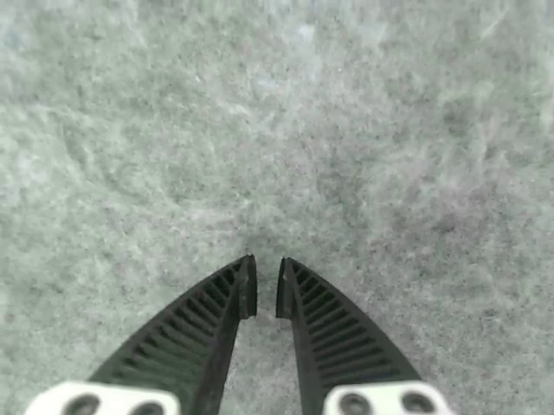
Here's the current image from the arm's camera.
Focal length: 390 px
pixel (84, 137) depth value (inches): 4.8
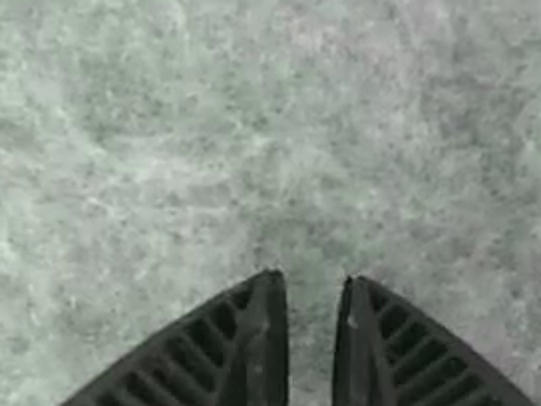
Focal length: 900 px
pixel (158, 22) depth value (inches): 4.9
